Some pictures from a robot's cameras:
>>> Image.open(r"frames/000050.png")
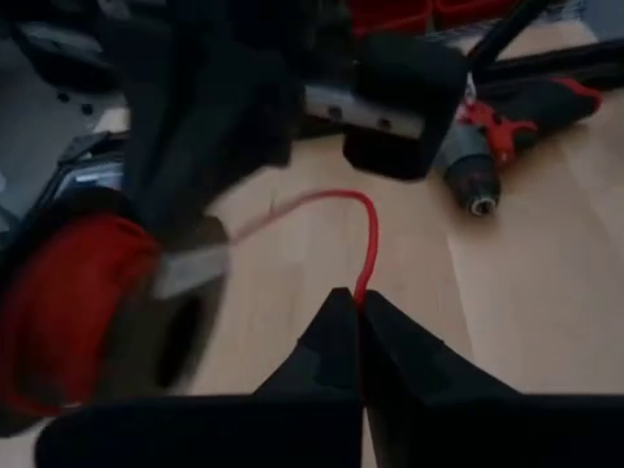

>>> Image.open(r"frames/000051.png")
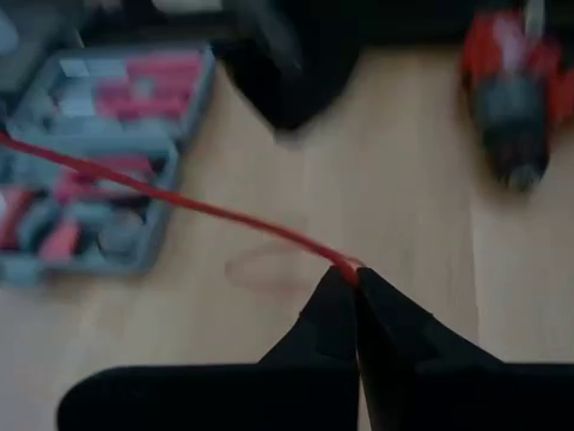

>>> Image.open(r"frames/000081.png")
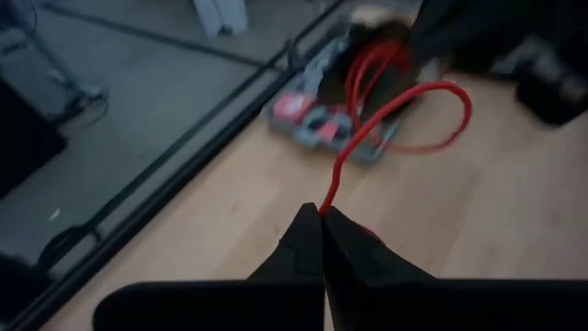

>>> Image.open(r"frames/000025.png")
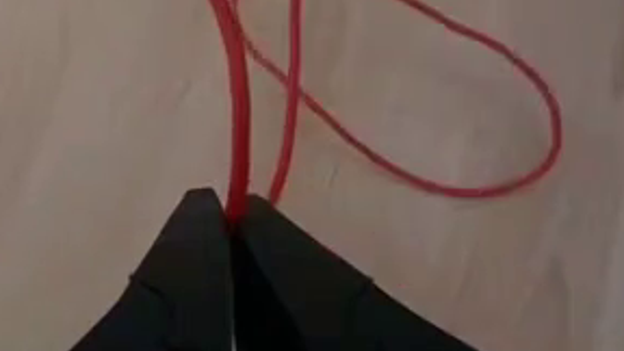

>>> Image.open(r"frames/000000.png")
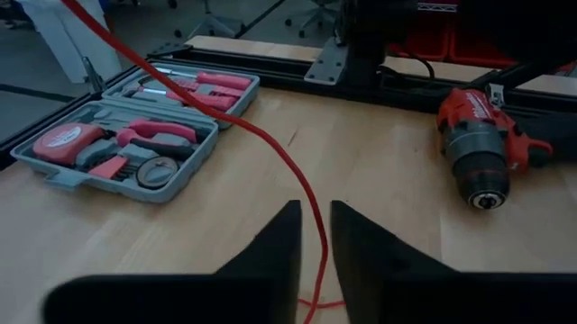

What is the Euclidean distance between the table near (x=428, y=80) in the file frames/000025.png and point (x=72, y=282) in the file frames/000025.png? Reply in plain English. Looks like 5.0 in.
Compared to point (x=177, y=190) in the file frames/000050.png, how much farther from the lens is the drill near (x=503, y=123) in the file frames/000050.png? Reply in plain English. Approximately 10.4 in.
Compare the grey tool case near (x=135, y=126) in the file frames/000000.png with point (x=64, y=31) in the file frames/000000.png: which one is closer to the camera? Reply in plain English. Pretty sure it's the grey tool case near (x=135, y=126) in the file frames/000000.png.
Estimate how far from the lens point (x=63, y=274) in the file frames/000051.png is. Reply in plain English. Point (x=63, y=274) in the file frames/000051.png sits about 13.8 in away.
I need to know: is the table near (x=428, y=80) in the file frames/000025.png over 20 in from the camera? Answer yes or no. No.
